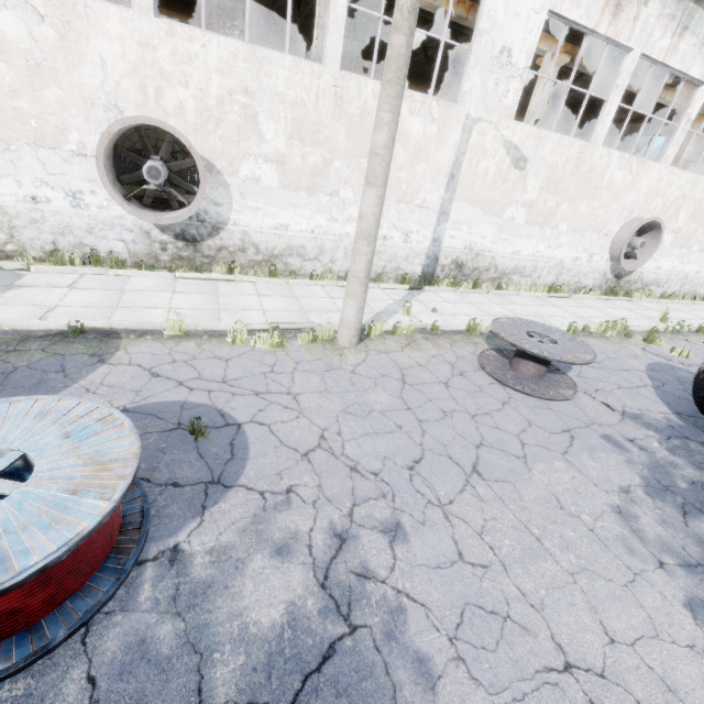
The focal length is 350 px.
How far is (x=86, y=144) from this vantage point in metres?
7.95

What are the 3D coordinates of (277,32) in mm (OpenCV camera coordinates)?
(-4482, -19291, 21250)

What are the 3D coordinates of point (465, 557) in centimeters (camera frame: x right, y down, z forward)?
(120, 216, 370)

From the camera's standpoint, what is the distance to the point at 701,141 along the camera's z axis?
5888cm

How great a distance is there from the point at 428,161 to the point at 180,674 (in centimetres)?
1204

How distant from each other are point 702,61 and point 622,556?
681 inches

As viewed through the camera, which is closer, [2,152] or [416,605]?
[416,605]

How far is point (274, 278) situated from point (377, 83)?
582 cm

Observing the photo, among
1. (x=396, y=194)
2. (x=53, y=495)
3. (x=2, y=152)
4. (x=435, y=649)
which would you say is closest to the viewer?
(x=53, y=495)

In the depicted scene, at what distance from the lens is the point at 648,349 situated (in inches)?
419

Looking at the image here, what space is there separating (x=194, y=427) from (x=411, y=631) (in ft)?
10.6

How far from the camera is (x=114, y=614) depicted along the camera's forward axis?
2.78m

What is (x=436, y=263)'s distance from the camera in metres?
12.6

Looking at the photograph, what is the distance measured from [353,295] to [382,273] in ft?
17.9

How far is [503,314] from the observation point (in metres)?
11.3

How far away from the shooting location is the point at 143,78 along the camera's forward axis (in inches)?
304

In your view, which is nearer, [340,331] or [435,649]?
[435,649]

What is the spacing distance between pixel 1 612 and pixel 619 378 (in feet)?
34.9

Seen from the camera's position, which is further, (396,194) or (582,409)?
(396,194)

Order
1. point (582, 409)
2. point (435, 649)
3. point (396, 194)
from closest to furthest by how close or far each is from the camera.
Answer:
1. point (435, 649)
2. point (582, 409)
3. point (396, 194)

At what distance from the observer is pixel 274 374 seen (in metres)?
6.11

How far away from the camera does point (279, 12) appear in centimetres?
1934

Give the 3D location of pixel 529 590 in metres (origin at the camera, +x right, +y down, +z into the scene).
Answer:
(1.77, 2.37, 3.50)
